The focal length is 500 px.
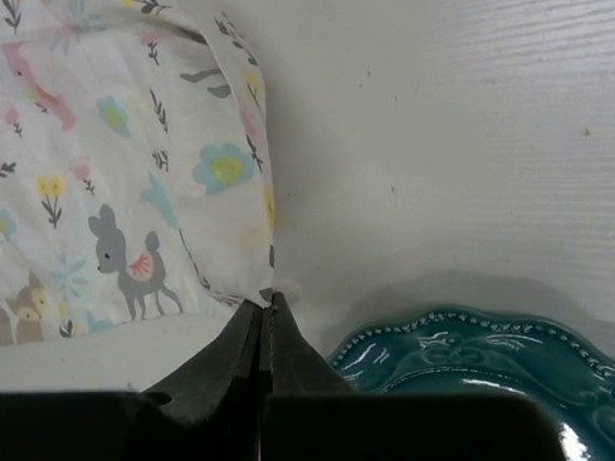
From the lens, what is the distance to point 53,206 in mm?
361

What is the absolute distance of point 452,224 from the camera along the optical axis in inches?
9.61

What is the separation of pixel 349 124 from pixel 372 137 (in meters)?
0.014

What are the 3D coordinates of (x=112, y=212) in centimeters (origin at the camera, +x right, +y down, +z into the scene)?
(-13.5, -1.2, 33.9)

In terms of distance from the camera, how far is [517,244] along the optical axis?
23.4cm

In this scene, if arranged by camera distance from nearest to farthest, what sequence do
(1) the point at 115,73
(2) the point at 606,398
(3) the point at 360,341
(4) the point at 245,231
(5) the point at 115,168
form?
(4) the point at 245,231, (2) the point at 606,398, (3) the point at 360,341, (1) the point at 115,73, (5) the point at 115,168

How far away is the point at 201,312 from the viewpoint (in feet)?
1.039

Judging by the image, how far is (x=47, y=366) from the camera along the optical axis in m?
0.396

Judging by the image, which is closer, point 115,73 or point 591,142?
point 591,142

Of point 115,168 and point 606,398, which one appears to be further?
point 115,168

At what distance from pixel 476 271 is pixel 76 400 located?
0.760 feet

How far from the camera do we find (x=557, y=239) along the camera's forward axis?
22.7 centimetres

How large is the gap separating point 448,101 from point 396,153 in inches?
1.34

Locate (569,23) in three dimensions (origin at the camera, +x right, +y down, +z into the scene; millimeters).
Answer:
(108, -86, 211)

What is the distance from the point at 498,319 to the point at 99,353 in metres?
0.287

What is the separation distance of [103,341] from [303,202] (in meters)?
0.200

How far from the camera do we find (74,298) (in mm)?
368

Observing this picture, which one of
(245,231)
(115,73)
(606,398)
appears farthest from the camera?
(115,73)

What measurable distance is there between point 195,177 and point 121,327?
0.191 metres

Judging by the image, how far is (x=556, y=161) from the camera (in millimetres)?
222

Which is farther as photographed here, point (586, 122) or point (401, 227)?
point (401, 227)

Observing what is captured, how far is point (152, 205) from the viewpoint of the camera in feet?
1.052

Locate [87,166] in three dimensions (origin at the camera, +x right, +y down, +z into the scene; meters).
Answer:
(-0.153, -0.045, 0.339)
